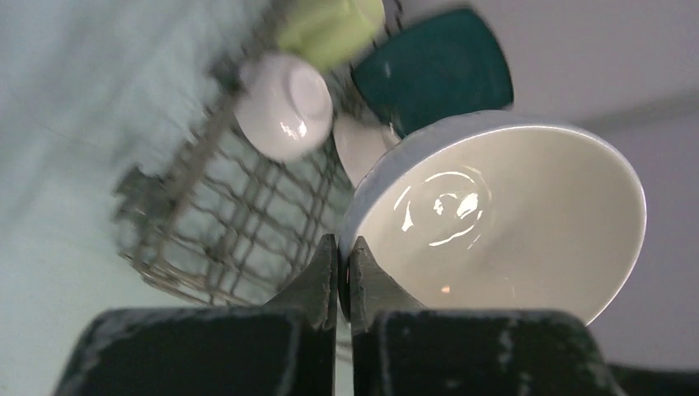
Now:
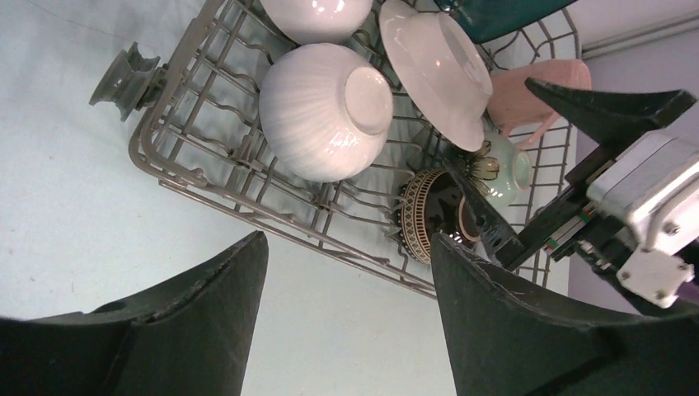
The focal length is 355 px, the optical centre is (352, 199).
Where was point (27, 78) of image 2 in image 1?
[30, 191]
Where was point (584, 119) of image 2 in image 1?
moved
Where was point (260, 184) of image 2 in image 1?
[232, 278]
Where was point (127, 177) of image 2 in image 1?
[110, 278]
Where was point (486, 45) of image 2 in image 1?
hidden
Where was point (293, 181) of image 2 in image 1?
[261, 273]
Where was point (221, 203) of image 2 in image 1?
[195, 298]
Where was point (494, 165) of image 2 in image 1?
hidden
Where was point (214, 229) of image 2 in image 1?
hidden
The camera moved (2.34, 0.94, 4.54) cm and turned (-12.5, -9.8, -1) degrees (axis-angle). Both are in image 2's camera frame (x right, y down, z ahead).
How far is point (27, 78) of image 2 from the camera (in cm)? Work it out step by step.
In image 1: (30, 191)
Lens distortion: small
Without the rotation = (30, 191) rotated by (12.5, 9.8, 1) degrees = (120, 113)
Shift in x = 120 - 27 = 93 px
Pixels from centre = 120 - 352 = -232 px
Depth = (focal length * move right - pixels from centre * move ahead) / shift = (355 * 2.34 - (-232) * 4.54) / 93 = (830.7 - (-1053.28)) / 93 = 1883.98 / 93 = 20.3 cm
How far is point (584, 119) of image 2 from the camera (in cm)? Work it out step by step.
In image 1: it moved, so can't triangulate
Depth by eye ≈ 25.6 cm
